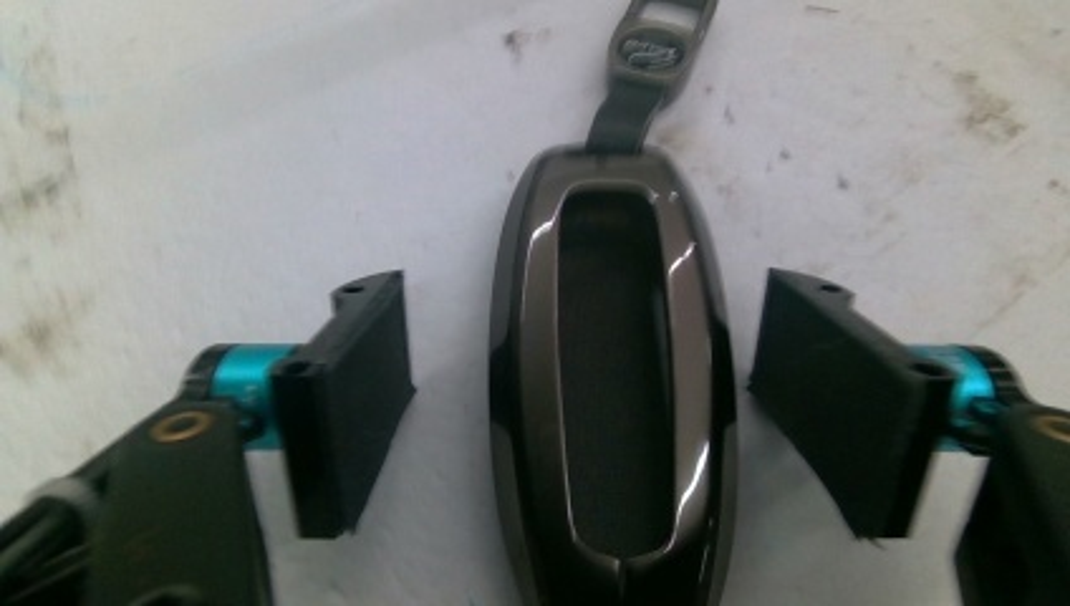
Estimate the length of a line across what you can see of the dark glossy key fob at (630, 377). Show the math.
Physical size ≈ 3.7 cm
Edge pixels: (490, 377), (733, 377)
Size in pixels = 733 − 490 = 243 px
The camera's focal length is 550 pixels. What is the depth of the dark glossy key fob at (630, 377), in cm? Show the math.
Distance from the camera = focal length × physical size ÷ size in pixels = 550 × 3.7 ÷ 243 = 8.4 cm
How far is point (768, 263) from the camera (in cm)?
11.5
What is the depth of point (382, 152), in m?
0.129
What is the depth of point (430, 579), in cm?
9.3
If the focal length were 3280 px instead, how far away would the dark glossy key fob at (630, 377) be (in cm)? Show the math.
Distance from the camera = focal length × physical size ÷ size in pixels = 3280 × 3.7 ÷ 243 = 49.9 cm
